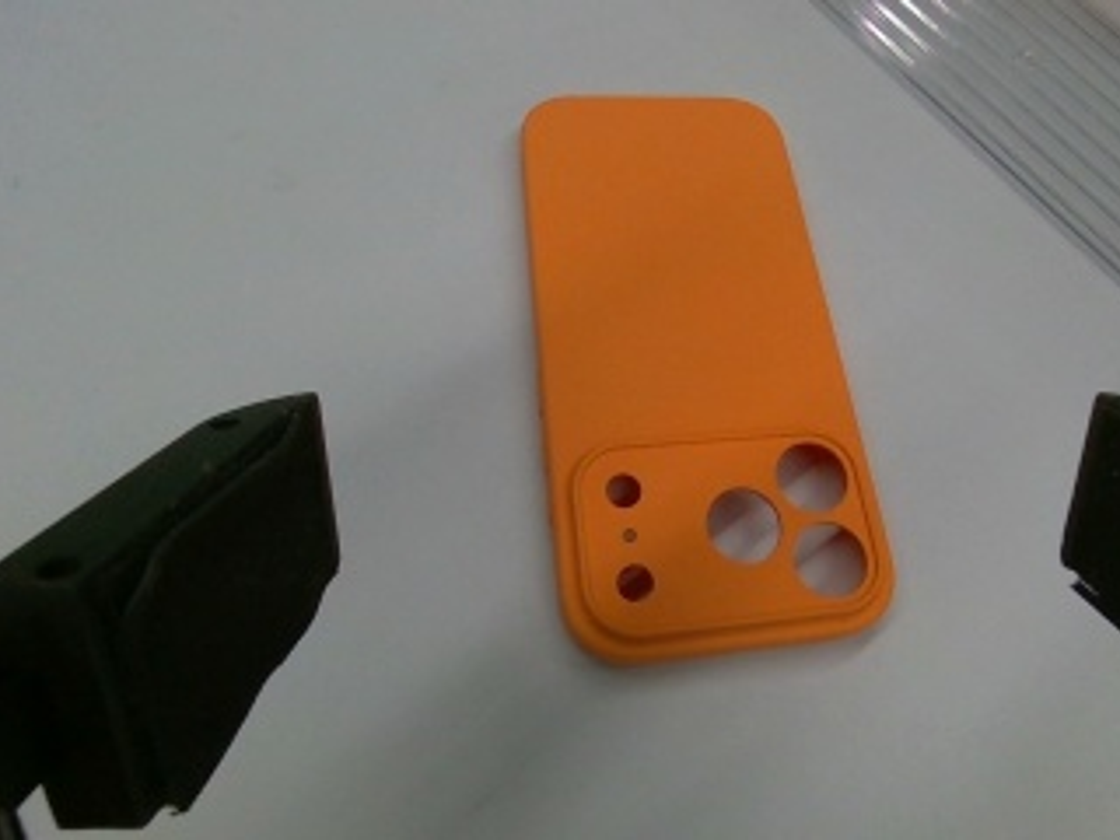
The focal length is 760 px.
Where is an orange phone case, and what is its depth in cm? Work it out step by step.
Location: (698, 351)
Endpoints: (540, 388), (836, 355)
Size in pixels = √((836 - 540)² + (388 - 355)²) = 298 px
True size ≈ 7.4 cm
Distance = focal length × true size / size in pixels = 760 × 7.4 / 298 = 18.9 cm
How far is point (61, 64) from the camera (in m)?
0.207
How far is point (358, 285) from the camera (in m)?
0.193
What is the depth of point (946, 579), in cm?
18.5
